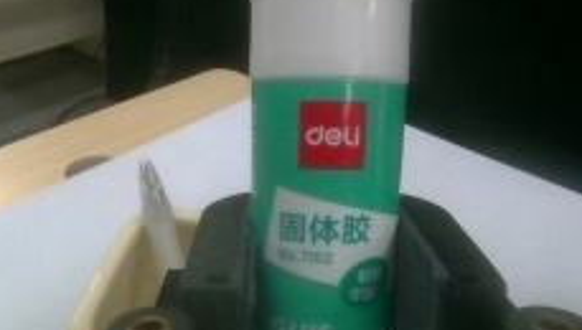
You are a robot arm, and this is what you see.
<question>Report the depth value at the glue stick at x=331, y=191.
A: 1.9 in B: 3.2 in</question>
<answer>B</answer>
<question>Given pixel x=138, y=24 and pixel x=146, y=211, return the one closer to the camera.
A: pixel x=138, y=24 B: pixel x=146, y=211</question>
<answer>B</answer>
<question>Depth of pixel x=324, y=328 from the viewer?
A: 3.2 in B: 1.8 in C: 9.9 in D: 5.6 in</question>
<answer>A</answer>
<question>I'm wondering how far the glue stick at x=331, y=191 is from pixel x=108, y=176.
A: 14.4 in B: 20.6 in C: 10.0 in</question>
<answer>A</answer>
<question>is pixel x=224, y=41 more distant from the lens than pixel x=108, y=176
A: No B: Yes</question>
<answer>B</answer>
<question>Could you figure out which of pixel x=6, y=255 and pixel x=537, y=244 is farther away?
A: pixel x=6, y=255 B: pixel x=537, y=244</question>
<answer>B</answer>
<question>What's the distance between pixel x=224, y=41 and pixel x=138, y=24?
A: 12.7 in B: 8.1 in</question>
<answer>A</answer>
